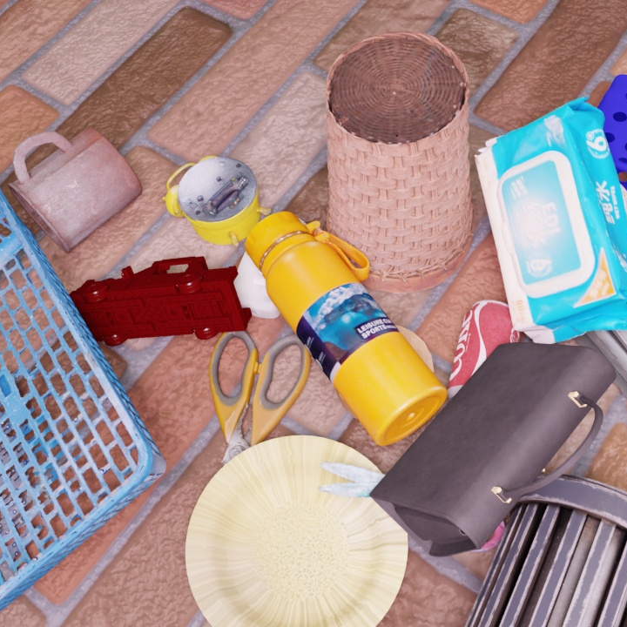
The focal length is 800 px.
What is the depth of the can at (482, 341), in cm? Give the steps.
Edge pixels: (447, 395), (520, 333)
Physical span across the line of sight ≈ 8.8 cm
Apparent span = √((520 - 447)² + (395 - 333)²) = 96 px
Depth = focal length × physical span / apparent span = 800 × 8.8 / 96 = 73.3 cm
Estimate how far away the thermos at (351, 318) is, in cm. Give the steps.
Edge pixels: (269, 215), (422, 425)
Physical span across the line of sight ≈ 23.6 cm
Apparent span = √((422 - 269)² + (425 - 215)²) = 260 px
Depth = focal length × physical span / apparent span = 800 × 23.6 / 260 = 72.6 cm
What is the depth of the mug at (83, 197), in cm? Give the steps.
Edge pixels: (27, 137), (98, 228)
Physical span across the line of sight ≈ 11.9 cm
Apparent span = √((98 - 27)² + (228 - 137)²) = 115 px
Depth = focal length × physical span / apparent span = 800 × 11.9 / 115 = 82.8 cm
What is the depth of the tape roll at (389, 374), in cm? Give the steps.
Edge pixels: (361, 342), (424, 424)
Physical span across the line of sight ≈ 9.7 cm
Apparent span = √((424 - 361)² + (424 - 342)²) = 103 px
Depth = focal length × physical span / apparent span = 800 × 9.7 / 103 = 75.3 cm
